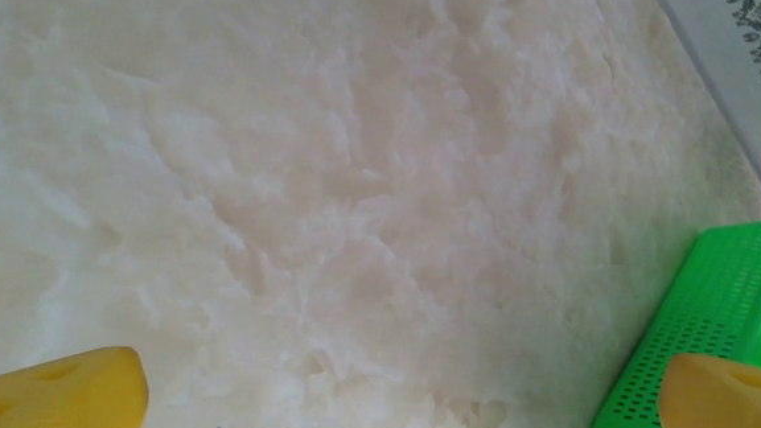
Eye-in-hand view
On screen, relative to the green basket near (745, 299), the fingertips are lower.
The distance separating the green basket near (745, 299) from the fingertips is 17 inches.
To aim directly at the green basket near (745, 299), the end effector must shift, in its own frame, down.
